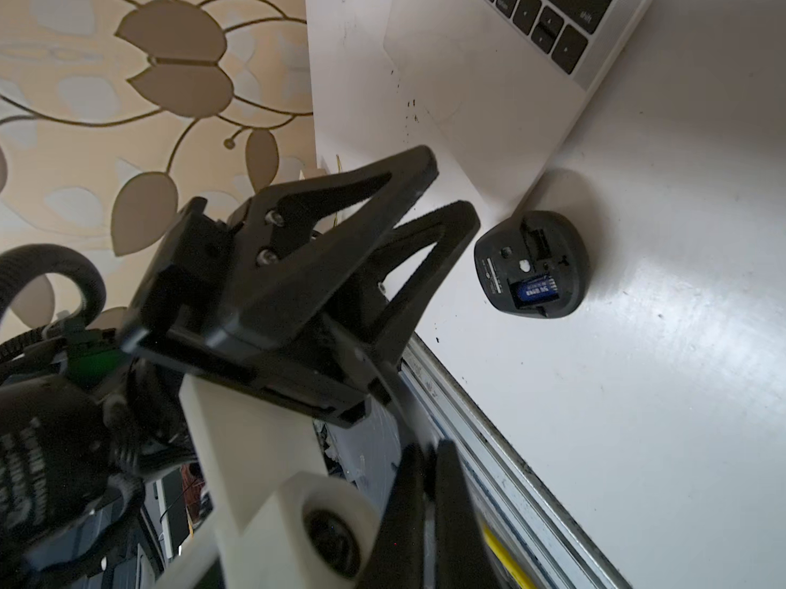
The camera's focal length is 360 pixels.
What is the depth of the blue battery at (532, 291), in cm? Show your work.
True span ≈ 2.5 cm
Opposite edges: (517, 296), (556, 284)
Span in the image = √((556 − 517)² + (296 − 284)²) = 41 px
Depth = focal length × true span / span in the image = 360 × 2.5 / 41 = 22.0 cm
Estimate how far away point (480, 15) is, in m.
0.23
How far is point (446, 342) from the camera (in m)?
0.35
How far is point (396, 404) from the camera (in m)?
0.10
